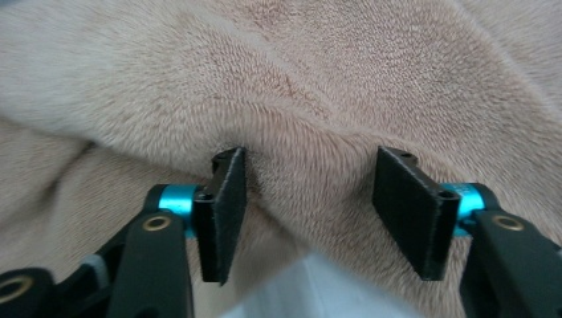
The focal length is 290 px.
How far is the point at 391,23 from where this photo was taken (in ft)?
0.563

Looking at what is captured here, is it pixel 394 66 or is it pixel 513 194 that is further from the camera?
pixel 394 66

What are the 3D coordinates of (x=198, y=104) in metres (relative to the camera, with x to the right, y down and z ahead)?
(-0.040, -0.026, 0.139)

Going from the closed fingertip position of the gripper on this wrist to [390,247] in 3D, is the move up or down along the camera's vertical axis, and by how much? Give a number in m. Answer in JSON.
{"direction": "down", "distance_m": 0.030}

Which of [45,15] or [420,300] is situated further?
[45,15]

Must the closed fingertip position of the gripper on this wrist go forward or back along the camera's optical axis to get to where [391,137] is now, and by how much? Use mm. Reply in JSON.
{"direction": "forward", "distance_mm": 37}

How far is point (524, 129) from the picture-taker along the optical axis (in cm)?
14.5

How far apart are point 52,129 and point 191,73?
81 millimetres

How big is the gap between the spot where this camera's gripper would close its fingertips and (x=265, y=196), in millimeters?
21

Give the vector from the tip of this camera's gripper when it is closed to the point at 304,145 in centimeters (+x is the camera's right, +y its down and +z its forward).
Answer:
(0.2, -1.3, 1.7)

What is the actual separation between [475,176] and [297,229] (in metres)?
0.100

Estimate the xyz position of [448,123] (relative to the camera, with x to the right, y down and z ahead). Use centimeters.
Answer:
(9.5, -2.0, 16.1)

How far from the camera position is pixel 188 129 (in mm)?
135

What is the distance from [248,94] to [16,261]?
0.125 metres

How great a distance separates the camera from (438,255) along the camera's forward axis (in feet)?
0.254

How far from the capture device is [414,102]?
16.6 centimetres

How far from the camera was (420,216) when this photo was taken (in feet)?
0.271

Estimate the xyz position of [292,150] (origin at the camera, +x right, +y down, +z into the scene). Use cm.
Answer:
(0.5, -0.4, 12.9)

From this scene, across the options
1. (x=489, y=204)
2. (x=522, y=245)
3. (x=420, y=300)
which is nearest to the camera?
(x=522, y=245)

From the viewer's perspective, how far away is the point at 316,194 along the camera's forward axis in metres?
0.126

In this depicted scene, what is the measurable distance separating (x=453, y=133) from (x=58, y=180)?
216 mm

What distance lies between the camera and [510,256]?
6.0cm

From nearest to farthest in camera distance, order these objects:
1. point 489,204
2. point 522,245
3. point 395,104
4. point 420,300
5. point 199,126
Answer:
point 522,245 < point 489,204 < point 420,300 < point 199,126 < point 395,104

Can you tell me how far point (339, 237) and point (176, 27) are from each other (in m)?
0.145

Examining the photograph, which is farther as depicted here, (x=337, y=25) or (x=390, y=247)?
(x=337, y=25)

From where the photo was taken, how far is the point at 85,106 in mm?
148

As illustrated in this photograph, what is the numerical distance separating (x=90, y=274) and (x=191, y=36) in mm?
139
